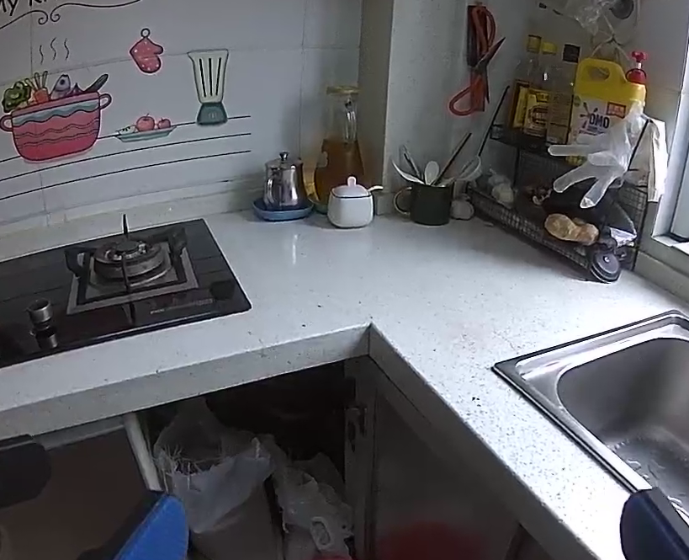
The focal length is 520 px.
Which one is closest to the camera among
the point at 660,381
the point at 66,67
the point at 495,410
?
the point at 495,410

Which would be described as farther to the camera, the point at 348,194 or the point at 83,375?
the point at 348,194

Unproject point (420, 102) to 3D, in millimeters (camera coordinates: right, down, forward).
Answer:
(129, -322, 888)

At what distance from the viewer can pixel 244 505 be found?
73.0cm

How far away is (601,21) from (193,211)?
0.791 m

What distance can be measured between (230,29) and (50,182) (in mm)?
410

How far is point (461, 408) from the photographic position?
1.424 feet

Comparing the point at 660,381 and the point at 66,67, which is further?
the point at 66,67

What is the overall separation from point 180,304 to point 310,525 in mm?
476

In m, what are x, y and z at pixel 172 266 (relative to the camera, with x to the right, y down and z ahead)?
(-0.230, -0.022, 0.666)

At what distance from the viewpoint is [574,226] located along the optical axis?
69.0 centimetres

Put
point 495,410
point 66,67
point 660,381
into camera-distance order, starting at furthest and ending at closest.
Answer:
point 66,67 → point 660,381 → point 495,410

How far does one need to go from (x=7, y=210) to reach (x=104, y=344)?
486 millimetres

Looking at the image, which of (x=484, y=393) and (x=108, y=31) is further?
(x=108, y=31)

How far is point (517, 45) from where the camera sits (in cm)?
88.1

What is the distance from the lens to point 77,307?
22.50 inches

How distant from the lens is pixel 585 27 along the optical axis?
0.736m

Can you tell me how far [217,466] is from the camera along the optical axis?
2.183ft

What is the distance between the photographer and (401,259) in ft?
2.331

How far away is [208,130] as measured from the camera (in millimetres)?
899

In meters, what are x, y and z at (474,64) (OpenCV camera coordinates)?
(0.223, -0.398, 0.865)

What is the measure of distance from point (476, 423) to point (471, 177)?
616mm

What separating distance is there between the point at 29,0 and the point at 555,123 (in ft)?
3.022
